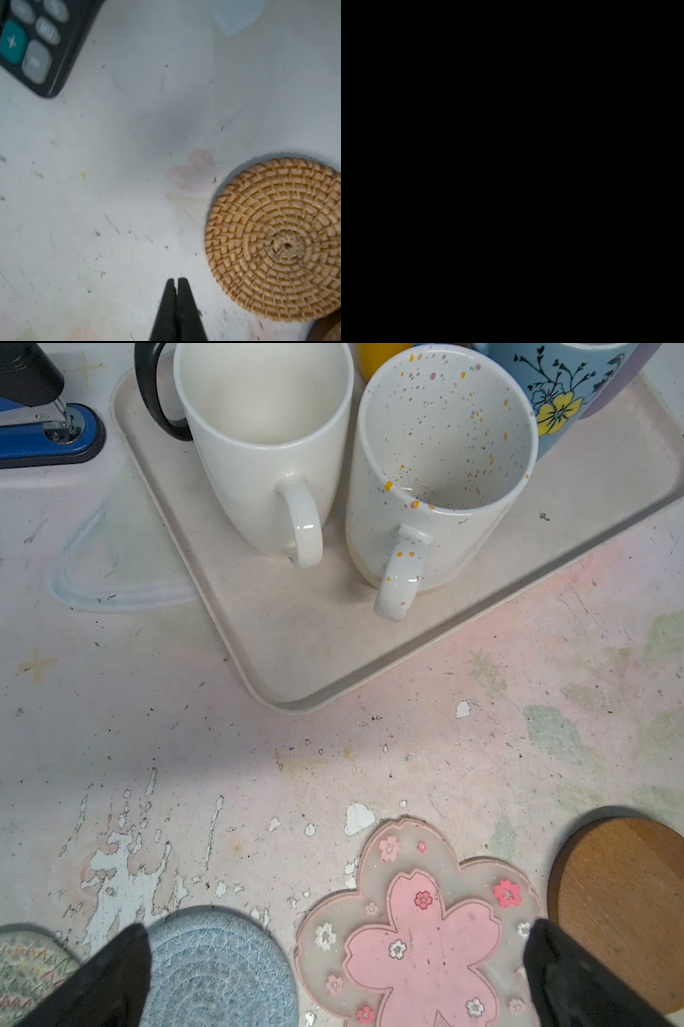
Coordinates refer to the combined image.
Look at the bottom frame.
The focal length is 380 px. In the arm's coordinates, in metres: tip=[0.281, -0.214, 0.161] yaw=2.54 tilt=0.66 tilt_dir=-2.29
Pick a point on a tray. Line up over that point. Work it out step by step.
Tray: pixel (337, 651)
Where the gripper would land: (311, 845)
Error right in the picture ≈ 0.016 m
Error up in the picture ≈ 0.120 m
Picture right, in the arm's axes = (cos(yaw), sin(yaw)) = (cos(2.54), sin(2.54)) = (-0.824, 0.566)
Picture up, in the arm's axes = (-sin(yaw), cos(yaw)) = (-0.566, -0.824)
Move = error right · picture right + error up · picture up = 0.016 · (-0.824, 0.566) + 0.120 · (-0.566, -0.824) = (-0.081, -0.090) m
New position = tip + move = (0.281, -0.214) + (-0.081, -0.090) = (0.200, -0.304) m
Distance to move = √((-0.081)² + (-0.090)²) = 0.121 m
Lined up before moving (within 0.02 m)? 0.121 ≥ 0.02, so no
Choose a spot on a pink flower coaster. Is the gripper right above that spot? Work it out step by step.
Pink flower coaster: pixel (419, 934)
Where the gripper would land: (311, 845)
Error right in the picture ≈ 0.068 m
Error up in the picture ≈ -0.051 m
Picture right, in the arm's axes = (cos(yaw), sin(yaw)) = (cos(2.54), sin(2.54)) = (-0.824, 0.566)
Picture up, in the arm's axes = (-sin(yaw), cos(yaw)) = (-0.566, -0.824)
Move = error right · picture right + error up · picture up = 0.068 · (-0.824, 0.566) + (-0.051) · (-0.566, -0.824) = (-0.027, 0.081) m
New position = tip + move = (0.281, -0.214) + (-0.027, 0.081) = (0.254, -0.133) m
Distance to move = √((-0.027)² + 0.081²) = 0.085 m
Lined up (within 0.02 m)? 0.085 ≥ 0.02, so no
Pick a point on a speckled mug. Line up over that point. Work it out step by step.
Speckled mug: pixel (443, 461)
Where the gripper would land: (311, 845)
Error right in the picture ≈ 0.077 m
Error up in the picture ≈ 0.217 m
Picture right, in the arm's axes = (cos(yaw), sin(yaw)) = (cos(2.54), sin(2.54)) = (-0.824, 0.566)
Picture up, in the arm's axes = (-sin(yaw), cos(yaw)) = (-0.566, -0.824)
Move = error right · picture right + error up · picture up = 0.077 · (-0.824, 0.566) + 0.217 · (-0.566, -0.824) = (-0.186, -0.135) m
New position = tip + move = (0.281, -0.214) + (-0.186, -0.135) = (0.095, -0.349) m
Distance to move = √((-0.186)² + (-0.135)²) = 0.230 m
Lined up before moving (within 0.02 m)? 0.230 ≥ 0.02, so no
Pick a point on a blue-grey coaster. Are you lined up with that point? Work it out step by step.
Blue-grey coaster: pixel (218, 970)
Where the gripper would land: (311, 845)
Error right in the picture ≈ -0.055 m
Error up in the picture ≈ -0.065 m
Picture right, in the arm's axes = (cos(yaw), sin(yaw)) = (cos(2.54), sin(2.54)) = (-0.824, 0.566)
Picture up, in the arm's axes = (-sin(yaw), cos(yaw)) = (-0.566, -0.824)
Move = error right · picture right + error up · picture up = -0.055 · (-0.824, 0.566) + (-0.065) · (-0.566, -0.824) = (0.082, 0.022) m
New position = tip + move = (0.281, -0.214) + (0.082, 0.022) = (0.363, -0.192) m
Distance to move = √(0.082² + 0.022²) = 0.085 m
Lined up (within 0.02 m)? 0.085 ≥ 0.02, so no
